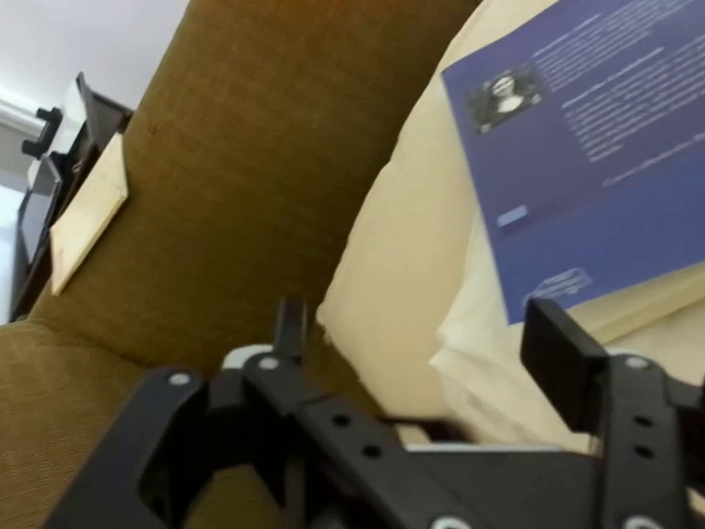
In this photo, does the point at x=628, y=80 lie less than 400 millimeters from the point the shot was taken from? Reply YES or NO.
YES
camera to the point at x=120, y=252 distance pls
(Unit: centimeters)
64.4 centimeters
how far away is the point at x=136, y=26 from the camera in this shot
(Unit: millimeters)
2423 millimeters
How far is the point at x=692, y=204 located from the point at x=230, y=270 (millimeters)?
545 millimeters
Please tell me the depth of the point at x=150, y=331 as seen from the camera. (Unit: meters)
0.678 meters
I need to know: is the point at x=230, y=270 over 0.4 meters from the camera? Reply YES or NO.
YES
